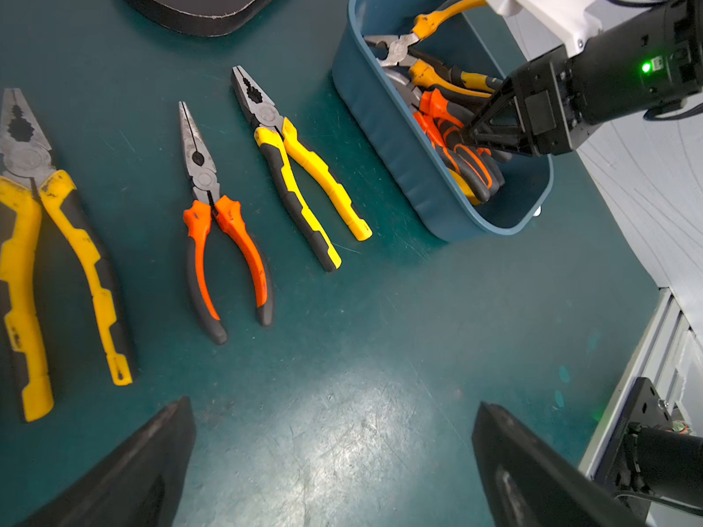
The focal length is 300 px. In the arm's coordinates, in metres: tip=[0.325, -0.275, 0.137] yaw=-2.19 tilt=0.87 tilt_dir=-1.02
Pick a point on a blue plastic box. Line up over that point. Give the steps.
Blue plastic box: pixel (379, 14)
Spot straight below the gripper: (257, 386)
Gap right in the picture ≈ 0.089 m
Gap up in the picture ≈ 0.325 m
Picture right, in the arm's axes = (cos(yaw), sin(yaw)) = (cos(-2.19), sin(-2.19)) = (-0.580, -0.814)
Picture up, in the arm's axes = (-sin(yaw), cos(yaw)) = (0.814, -0.580)
Move = gap right · picture right + gap up · picture up = 0.089 · (-0.580, -0.814) + 0.325 · (0.814, -0.580) = (0.213, -0.261) m
New position = tip + move = (0.325, -0.275) + (0.213, -0.261) = (0.538, -0.536) m
Length of the move = √(0.213² + (-0.261)²) = 0.337 m
Already lined up (within 0.02 m)? 0.337 ≥ 0.02, so no
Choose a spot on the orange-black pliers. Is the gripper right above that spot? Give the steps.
Orange-black pliers: pixel (211, 204)
Spot straight below the gripper: (257, 386)
Gap right in the picture ≈ -0.043 m
Gap up in the picture ≈ 0.115 m
Picture right, in the arm's axes = (cos(yaw), sin(yaw)) = (cos(-2.19), sin(-2.19)) = (-0.580, -0.814)
Picture up, in the arm's axes = (-sin(yaw), cos(yaw)) = (0.814, -0.580)
Move = gap right · picture right + gap up · picture up = -0.043 · (-0.580, -0.814) + 0.115 · (0.814, -0.580) = (0.119, -0.032) m
New position = tip + move = (0.325, -0.275) + (0.119, -0.032) = (0.444, -0.307) m
Length of the move = √(0.119² + (-0.032)²) = 0.123 m
Lined up (within 0.02 m)? 0.123 ≥ 0.02, so no
